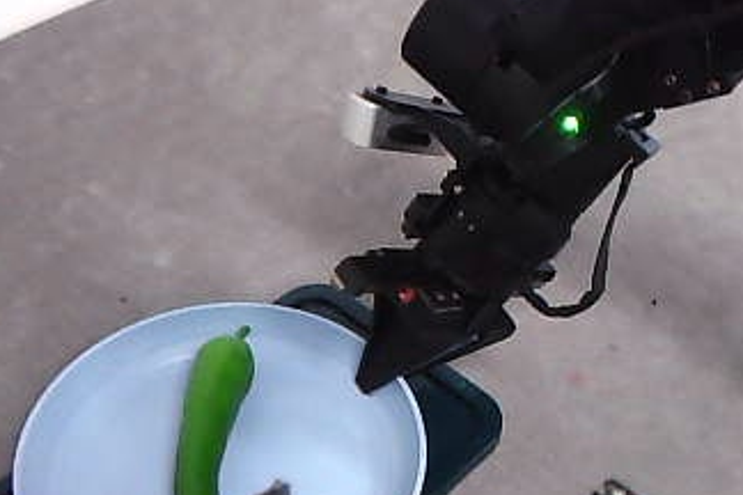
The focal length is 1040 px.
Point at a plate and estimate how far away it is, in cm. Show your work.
Pixel: (99, 434)
Edges: (17, 447), (423, 466)
Apparent size = √((423 - 17)² + (466 - 447)²) = 406 px
Physical size ≈ 20.0 cm
Distance = focal length × physical size / apparent size = 1040 × 20.0 / 406 = 51.2 cm
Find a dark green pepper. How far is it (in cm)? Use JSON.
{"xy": [223, 374], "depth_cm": 55.4}
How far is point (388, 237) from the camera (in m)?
0.679
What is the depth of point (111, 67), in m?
0.784
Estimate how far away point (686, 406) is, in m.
0.599
